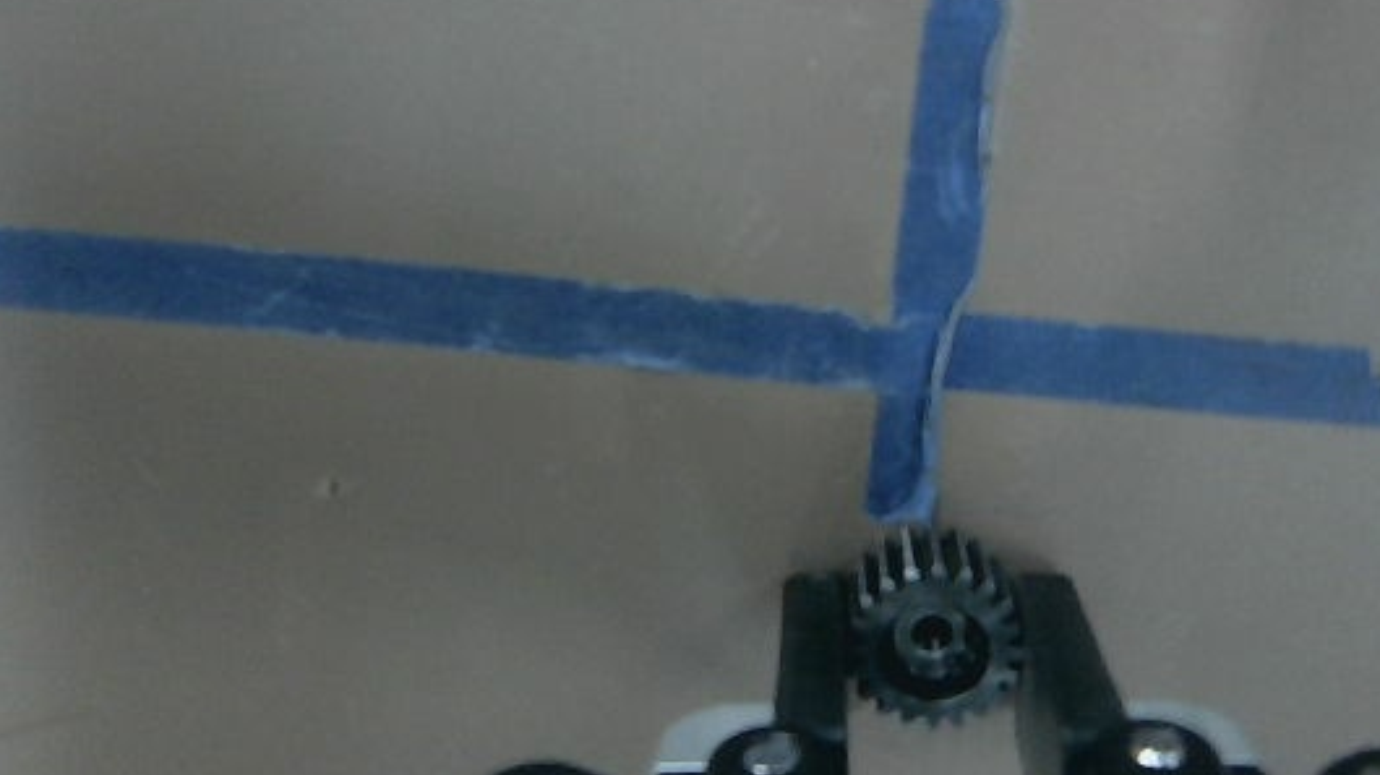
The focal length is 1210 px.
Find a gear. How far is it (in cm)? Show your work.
Pixel: (935, 614)
Endpoints: (855, 633), (1016, 616)
Apparent size = √((1016 - 855)² + (633 - 616)²) = 162 px
Real size ≈ 1.9 cm
Distance from the camera = focal length × real size / apparent size = 1210 × 1.9 / 162 = 14.2 cm
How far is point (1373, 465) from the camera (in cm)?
15.2
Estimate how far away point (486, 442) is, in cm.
14.9
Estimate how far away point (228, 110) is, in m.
0.140
